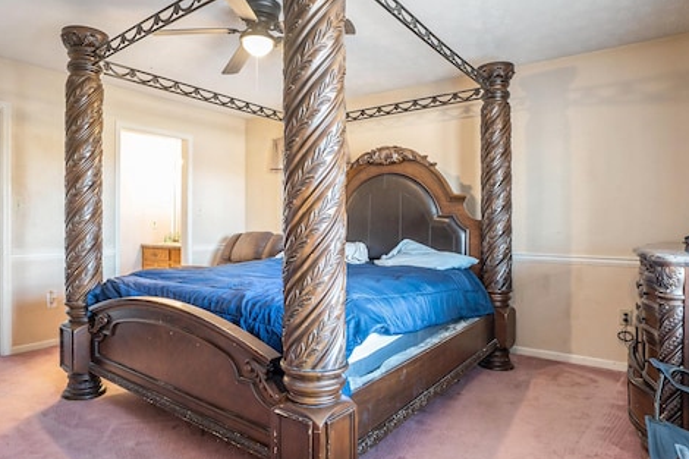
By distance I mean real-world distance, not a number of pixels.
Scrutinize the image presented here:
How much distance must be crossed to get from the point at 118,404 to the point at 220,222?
304cm

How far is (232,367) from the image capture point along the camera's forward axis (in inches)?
78.2

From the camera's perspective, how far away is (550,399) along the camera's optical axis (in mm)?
2964

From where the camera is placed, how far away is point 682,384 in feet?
6.03

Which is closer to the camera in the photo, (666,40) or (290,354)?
(290,354)

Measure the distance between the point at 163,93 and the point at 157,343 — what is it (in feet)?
10.7

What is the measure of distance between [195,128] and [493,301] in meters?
3.81

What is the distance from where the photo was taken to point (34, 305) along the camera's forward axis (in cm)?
384

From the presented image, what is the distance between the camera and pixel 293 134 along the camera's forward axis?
1.57 meters

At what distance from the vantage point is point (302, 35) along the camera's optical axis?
5.03 ft

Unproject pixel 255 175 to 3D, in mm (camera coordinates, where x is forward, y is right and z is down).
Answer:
(5728, -1192, -723)

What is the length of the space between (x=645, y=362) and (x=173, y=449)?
94.2 inches

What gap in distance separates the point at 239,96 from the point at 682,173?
4.07m

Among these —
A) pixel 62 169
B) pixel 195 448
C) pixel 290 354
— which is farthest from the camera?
pixel 62 169

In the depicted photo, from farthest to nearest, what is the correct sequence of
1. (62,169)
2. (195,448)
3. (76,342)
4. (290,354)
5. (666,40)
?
1. (62,169)
2. (666,40)
3. (76,342)
4. (195,448)
5. (290,354)

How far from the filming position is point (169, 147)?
6.70m

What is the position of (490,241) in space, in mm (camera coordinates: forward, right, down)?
(3549, 1161, 93)

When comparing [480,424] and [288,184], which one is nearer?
[288,184]

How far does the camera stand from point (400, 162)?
168 inches

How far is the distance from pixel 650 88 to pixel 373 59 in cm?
215

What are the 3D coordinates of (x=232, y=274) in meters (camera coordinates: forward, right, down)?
(2.97, -0.78, 0.31)

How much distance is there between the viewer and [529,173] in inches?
154

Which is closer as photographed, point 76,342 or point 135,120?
point 76,342
